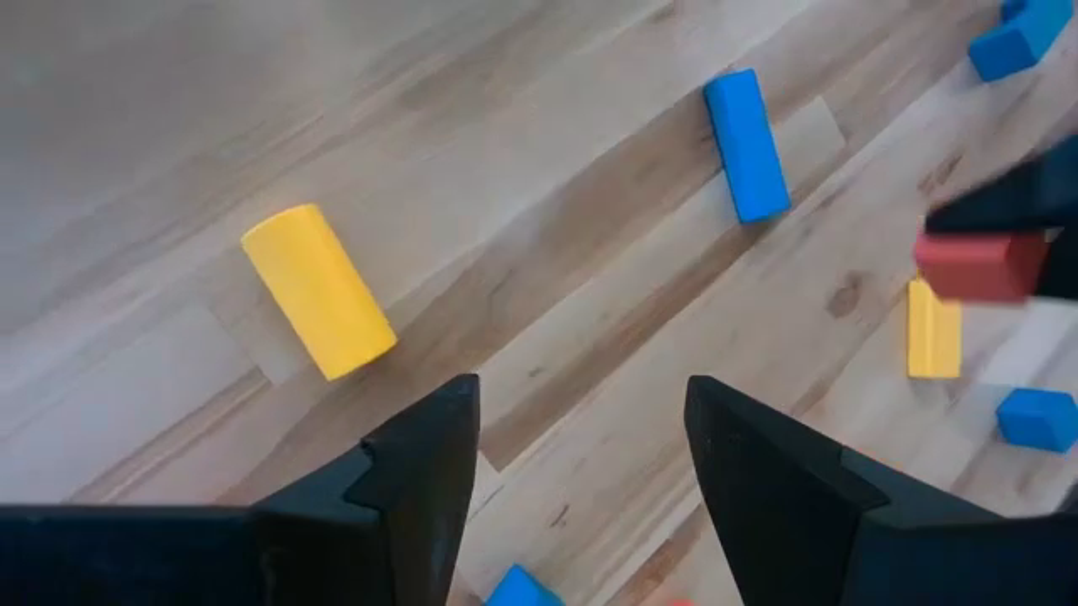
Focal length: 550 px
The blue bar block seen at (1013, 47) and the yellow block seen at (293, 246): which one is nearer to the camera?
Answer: The closer one is the yellow block.
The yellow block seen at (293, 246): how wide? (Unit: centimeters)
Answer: That'd be about 3.0 cm.
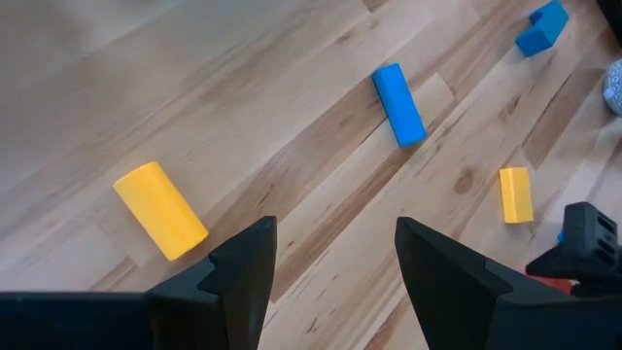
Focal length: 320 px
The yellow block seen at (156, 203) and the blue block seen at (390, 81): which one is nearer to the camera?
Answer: The closer one is the yellow block.
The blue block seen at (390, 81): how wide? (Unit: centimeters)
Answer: That'd be about 2.7 cm.
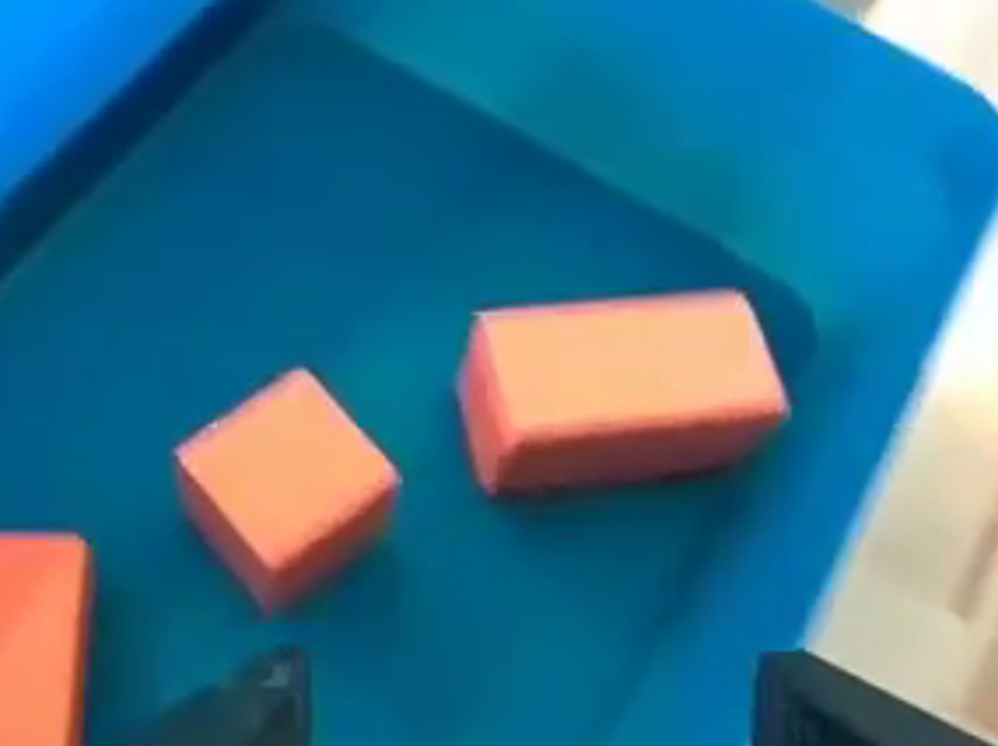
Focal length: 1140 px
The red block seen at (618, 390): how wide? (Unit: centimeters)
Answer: That'd be about 3.8 cm.
